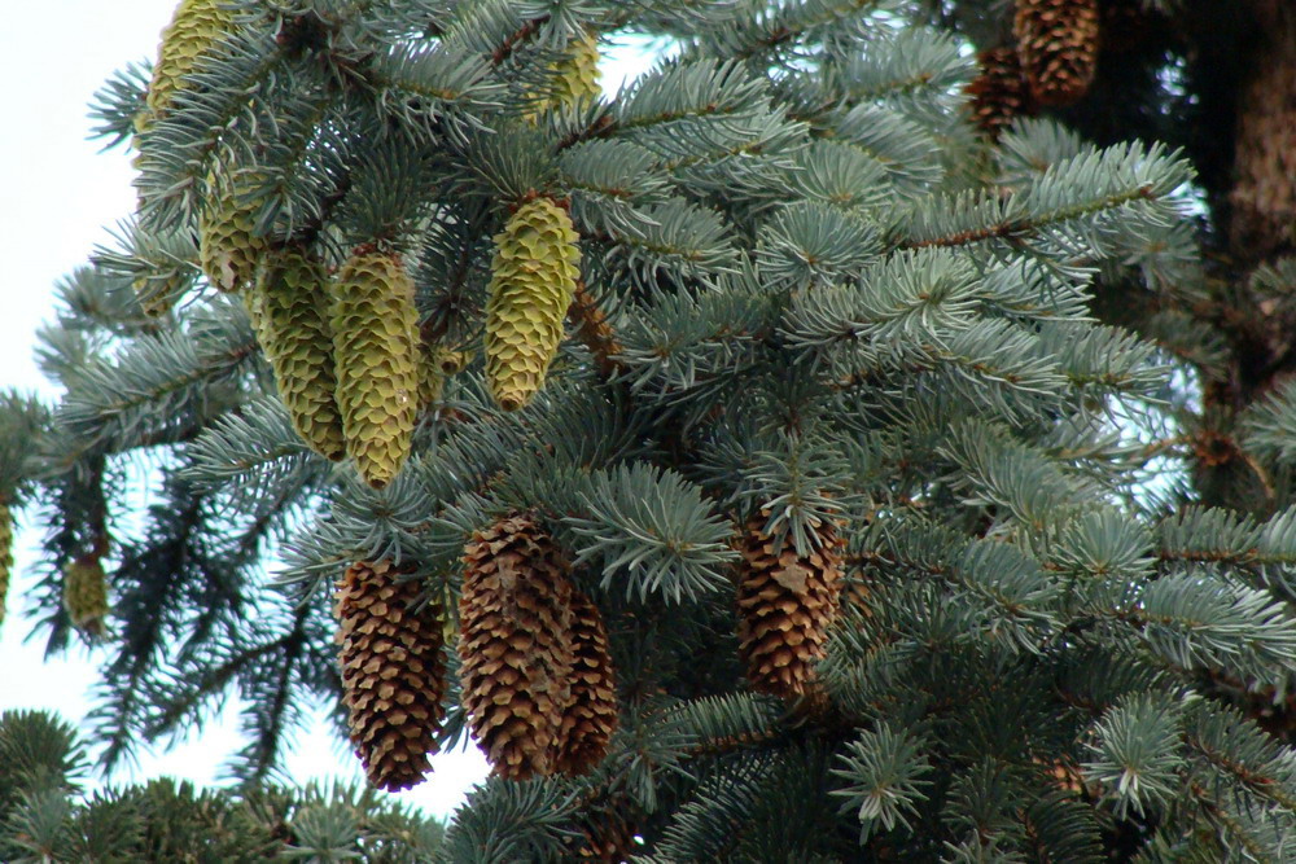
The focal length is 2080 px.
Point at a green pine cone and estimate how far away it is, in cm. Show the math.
Pixel: (375, 362)
Endpoints: (370, 248), (380, 486)
Span in pixels = √((380 − 370)² + (486 − 248)²) = 238 px
Physical span ≈ 8.4 cm
Distance from the camera = focal length × physical span / span in pixels = 2080 × 8.4 / 238 = 73.4 cm
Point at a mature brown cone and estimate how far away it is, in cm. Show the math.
Pixel: (516, 645)
Endpoints: (513, 513), (519, 777)
Span in pixels = √((519 − 513)² + (777 − 513)²) = 264 px
Physical span ≈ 9.4 cm
Distance from the camera = focal length × physical span / span in pixels = 2080 × 9.4 / 264 = 74.1 cm
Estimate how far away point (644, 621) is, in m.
0.83
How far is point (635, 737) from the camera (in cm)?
79.8
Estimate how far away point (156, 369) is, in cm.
96.0
